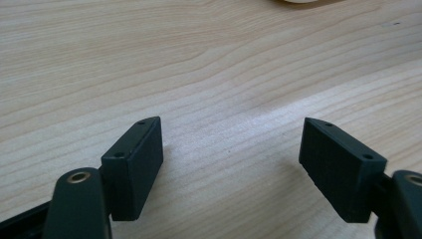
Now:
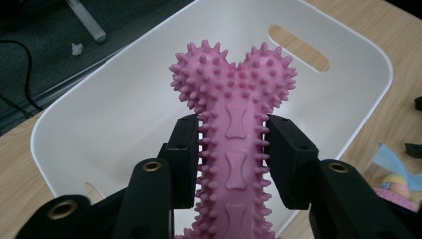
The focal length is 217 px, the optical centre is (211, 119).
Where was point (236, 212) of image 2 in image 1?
moved
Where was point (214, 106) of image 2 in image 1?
moved
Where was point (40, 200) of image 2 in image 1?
out of view
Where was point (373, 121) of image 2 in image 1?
out of view
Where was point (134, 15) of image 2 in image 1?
out of view
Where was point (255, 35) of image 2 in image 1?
out of view
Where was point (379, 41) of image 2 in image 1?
out of view
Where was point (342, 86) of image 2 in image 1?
out of view
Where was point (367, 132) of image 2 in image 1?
out of view
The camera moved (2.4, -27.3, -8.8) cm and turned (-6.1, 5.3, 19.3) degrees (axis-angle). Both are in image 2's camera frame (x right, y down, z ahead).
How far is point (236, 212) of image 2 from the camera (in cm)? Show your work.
Same point in image 1: it moved, so can't triangulate
Estimated depth ≈ 7.2 cm
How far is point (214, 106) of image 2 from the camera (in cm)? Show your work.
Same point in image 1: it moved, so can't triangulate
Estimated depth ≈ 8.0 cm
